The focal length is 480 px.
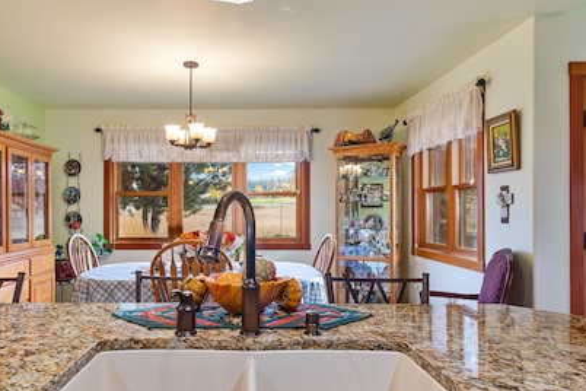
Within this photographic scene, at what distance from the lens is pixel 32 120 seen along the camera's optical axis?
4.89 meters

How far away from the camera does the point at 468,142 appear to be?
394 centimetres

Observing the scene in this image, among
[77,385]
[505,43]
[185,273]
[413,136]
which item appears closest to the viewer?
[77,385]

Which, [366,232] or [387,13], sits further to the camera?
[366,232]

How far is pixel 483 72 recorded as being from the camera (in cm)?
367

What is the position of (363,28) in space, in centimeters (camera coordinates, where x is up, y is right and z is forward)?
(103, 43, 319)

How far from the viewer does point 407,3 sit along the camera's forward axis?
2865 millimetres

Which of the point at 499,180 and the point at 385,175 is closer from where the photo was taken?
the point at 499,180

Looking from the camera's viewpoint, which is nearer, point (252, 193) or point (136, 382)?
point (136, 382)

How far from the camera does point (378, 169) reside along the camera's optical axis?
194 inches

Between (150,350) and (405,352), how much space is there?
58 cm

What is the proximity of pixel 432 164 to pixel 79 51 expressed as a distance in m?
3.15

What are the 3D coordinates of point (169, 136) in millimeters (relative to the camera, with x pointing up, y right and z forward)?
(477, -1014, 3936)

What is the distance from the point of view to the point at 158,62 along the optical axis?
3665mm

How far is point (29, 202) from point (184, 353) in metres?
3.64

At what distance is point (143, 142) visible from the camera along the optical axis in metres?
5.15

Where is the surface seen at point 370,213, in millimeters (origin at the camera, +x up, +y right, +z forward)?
(-196, 767, 4977)

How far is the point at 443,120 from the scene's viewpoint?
412 cm

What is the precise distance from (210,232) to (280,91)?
3.66 m

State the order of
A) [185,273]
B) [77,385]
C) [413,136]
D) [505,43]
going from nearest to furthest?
[77,385], [185,273], [505,43], [413,136]

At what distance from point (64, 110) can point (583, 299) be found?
4.99m

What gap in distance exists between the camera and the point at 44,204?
4.42 m

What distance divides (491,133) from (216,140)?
278 cm
